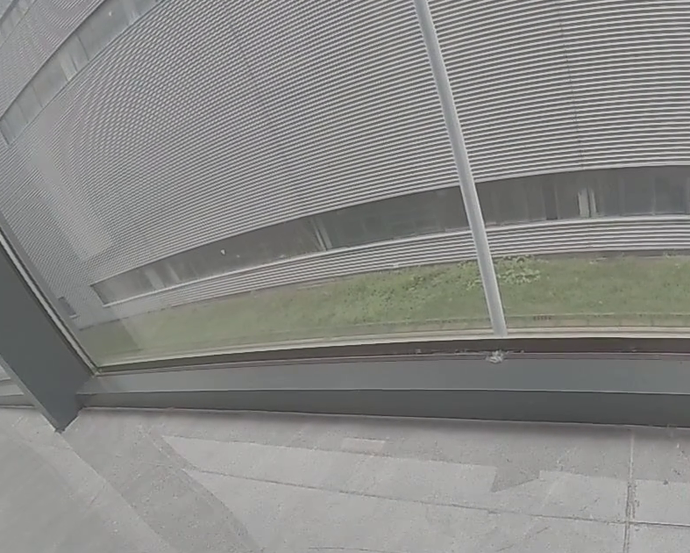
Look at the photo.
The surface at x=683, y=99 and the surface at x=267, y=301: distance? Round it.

around 56 cm

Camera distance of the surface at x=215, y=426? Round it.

around 69 cm

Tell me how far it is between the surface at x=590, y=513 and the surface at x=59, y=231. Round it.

around 97 cm

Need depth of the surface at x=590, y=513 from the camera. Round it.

around 32 cm

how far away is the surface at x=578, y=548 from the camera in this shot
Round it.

around 30 cm

